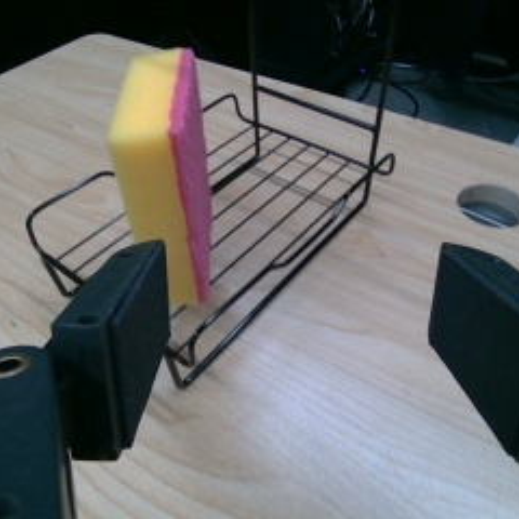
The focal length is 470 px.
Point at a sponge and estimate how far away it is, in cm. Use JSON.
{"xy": [156, 143], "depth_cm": 17.5}
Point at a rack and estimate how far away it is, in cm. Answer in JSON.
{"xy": [290, 187], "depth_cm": 37.6}
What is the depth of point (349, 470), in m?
0.224
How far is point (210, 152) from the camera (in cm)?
41.1
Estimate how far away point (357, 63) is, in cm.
174.1
